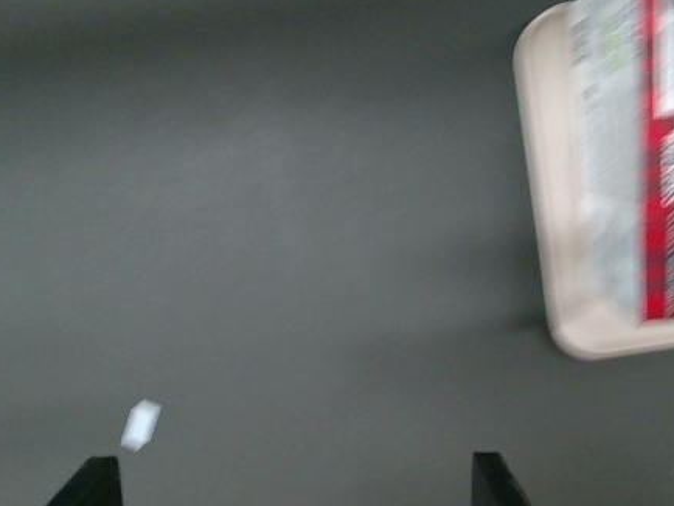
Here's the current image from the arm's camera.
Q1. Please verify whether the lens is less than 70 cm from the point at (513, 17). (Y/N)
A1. Y

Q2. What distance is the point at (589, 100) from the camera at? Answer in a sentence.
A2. The camera's distance to the point at (589, 100) comes out to 43.6 cm.

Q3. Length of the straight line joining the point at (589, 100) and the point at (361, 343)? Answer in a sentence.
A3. The direct distance between the point at (589, 100) and the point at (361, 343) works out to 25.2 cm.

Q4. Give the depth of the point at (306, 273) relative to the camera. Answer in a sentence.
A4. From the look of it, the point at (306, 273) is 48.6 cm from the camera.

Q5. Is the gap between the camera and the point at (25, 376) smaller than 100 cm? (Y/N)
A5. Y

